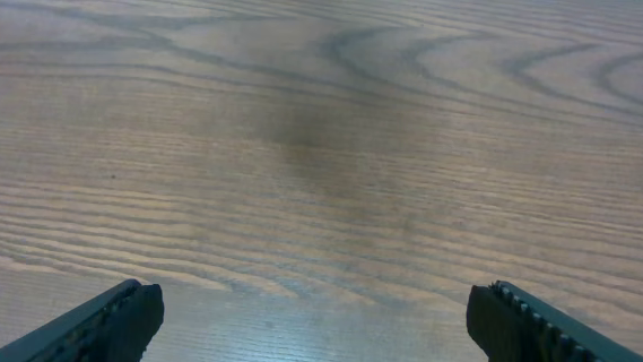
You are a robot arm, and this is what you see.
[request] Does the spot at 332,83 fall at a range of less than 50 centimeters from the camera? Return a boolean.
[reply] true
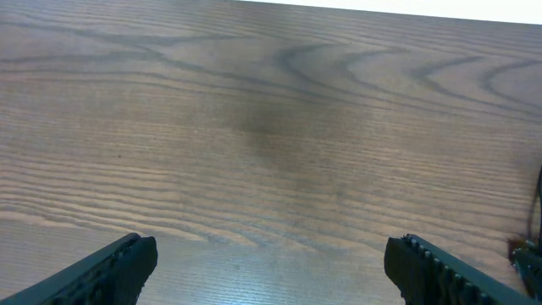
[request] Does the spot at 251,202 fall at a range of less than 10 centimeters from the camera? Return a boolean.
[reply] false
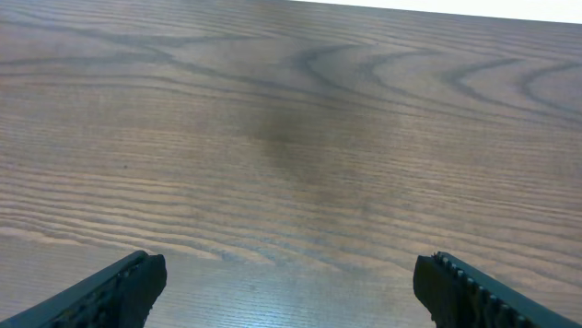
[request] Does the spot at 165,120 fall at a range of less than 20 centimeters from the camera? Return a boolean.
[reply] false
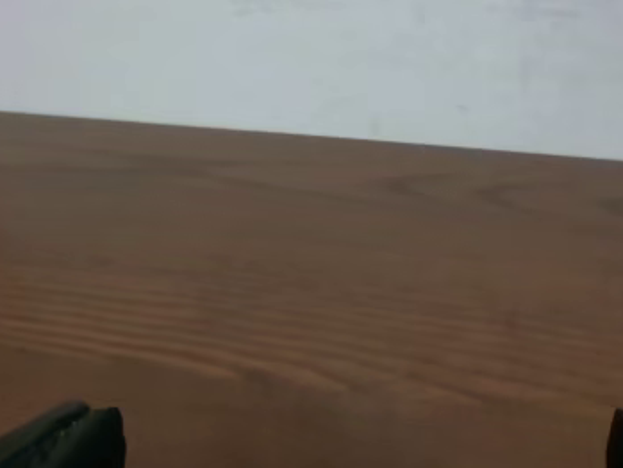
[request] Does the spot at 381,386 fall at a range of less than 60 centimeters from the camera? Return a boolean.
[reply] true
